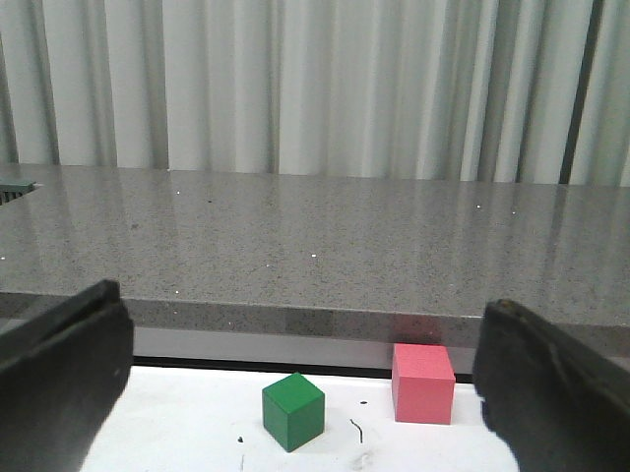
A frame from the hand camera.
Can I get the width of the pink cube near column 423, row 378? -> 2.6 inches
Can I get the width of the green cube near column 291, row 400? -> 2.9 inches
distance the pink cube near column 423, row 378 and the green cube near column 291, row 400 -> 5.6 inches
